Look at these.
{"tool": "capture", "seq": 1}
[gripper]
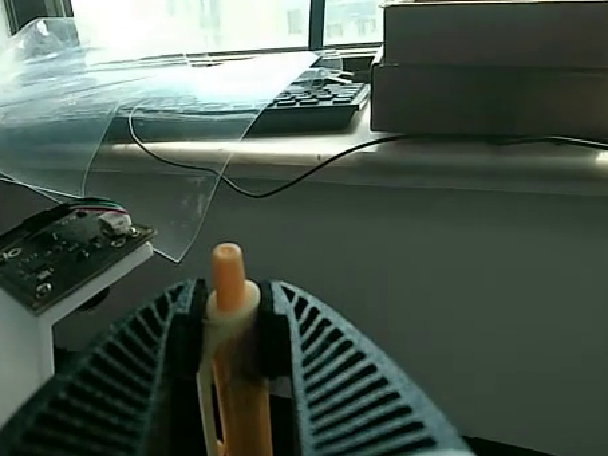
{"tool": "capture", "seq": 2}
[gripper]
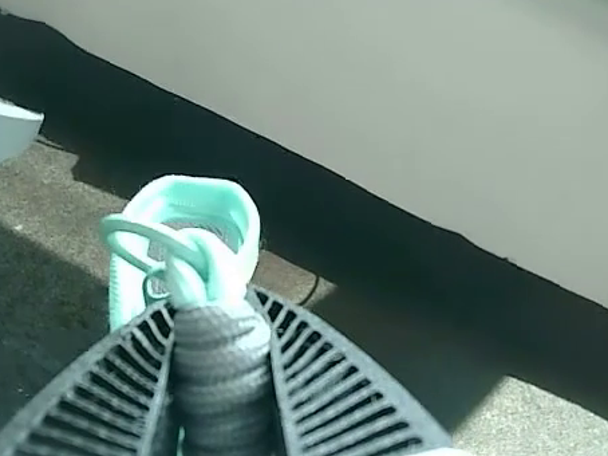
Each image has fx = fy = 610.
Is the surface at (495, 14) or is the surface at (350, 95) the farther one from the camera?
the surface at (350, 95)
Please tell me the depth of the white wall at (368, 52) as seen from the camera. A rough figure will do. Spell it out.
forty-four centimetres
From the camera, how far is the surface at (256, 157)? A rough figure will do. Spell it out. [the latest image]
fifty-six centimetres
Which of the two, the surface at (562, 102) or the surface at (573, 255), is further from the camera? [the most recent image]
the surface at (573, 255)
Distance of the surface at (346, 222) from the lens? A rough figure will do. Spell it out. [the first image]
forty-nine centimetres
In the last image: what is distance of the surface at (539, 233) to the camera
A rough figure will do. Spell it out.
fifty-one centimetres
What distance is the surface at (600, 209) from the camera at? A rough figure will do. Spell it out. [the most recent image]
forty-eight centimetres
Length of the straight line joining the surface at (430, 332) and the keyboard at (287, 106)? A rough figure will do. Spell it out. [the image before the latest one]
twenty-two centimetres
